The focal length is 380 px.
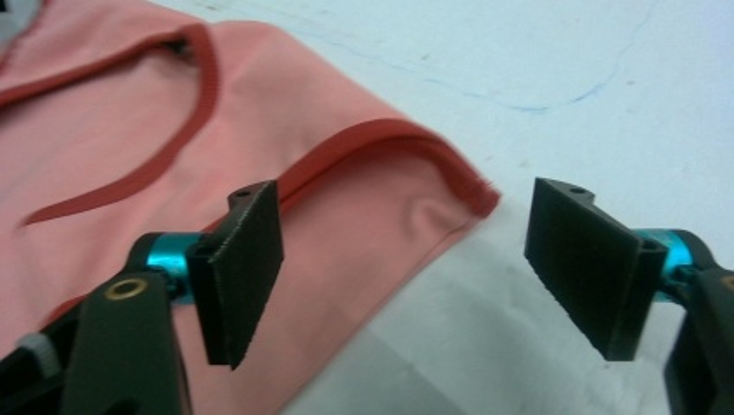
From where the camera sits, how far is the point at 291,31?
21.1 cm

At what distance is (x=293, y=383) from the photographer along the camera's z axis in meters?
0.110

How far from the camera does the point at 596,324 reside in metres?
0.074

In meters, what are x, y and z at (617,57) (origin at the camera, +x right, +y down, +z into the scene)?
(0.109, -0.065, 0.163)

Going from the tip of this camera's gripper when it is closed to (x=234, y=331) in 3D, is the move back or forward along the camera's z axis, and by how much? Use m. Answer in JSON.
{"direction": "back", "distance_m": 0.041}

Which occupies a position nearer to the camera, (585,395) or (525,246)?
(585,395)

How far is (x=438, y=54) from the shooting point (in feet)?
0.597

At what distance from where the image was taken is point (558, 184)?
0.292ft

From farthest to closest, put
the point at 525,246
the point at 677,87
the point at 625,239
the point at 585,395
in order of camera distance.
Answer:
the point at 677,87 → the point at 525,246 → the point at 585,395 → the point at 625,239

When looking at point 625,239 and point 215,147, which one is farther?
point 215,147

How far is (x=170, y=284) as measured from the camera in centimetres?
6.9

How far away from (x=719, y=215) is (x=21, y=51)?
36.0 cm

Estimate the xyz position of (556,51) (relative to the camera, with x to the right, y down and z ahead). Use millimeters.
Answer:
(87, -71, 171)

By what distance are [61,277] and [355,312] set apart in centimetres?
11.0

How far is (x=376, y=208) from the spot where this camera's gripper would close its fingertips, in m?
0.026

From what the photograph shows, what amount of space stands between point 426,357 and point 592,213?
2.41 inches

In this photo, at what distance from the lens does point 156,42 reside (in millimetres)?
207

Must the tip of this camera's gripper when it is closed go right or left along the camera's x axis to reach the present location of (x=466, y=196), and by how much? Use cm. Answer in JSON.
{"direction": "right", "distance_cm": 2.6}

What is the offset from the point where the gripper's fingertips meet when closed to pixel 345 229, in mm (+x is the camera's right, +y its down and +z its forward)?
(-16, 1, 23)

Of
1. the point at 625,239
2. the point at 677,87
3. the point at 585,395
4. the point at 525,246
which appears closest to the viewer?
the point at 625,239

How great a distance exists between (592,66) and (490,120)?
54 mm

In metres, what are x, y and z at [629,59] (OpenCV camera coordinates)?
(0.113, -0.063, 0.161)

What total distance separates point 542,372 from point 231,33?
0.624ft

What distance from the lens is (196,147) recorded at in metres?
0.166

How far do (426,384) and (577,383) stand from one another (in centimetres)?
4.0

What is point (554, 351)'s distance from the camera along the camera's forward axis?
0.343ft

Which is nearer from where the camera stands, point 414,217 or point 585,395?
point 585,395
